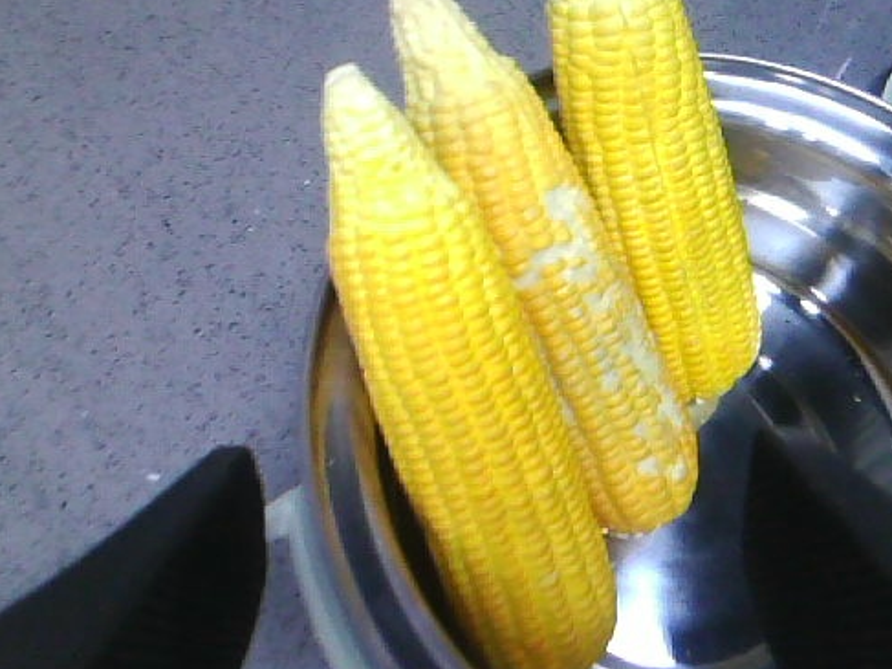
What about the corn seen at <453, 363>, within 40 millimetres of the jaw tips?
No
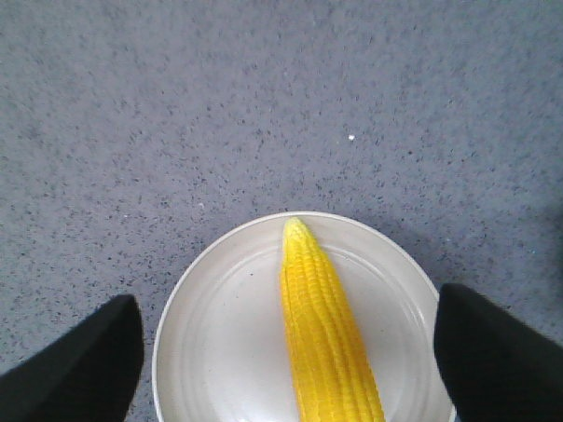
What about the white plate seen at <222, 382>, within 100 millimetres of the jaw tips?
No
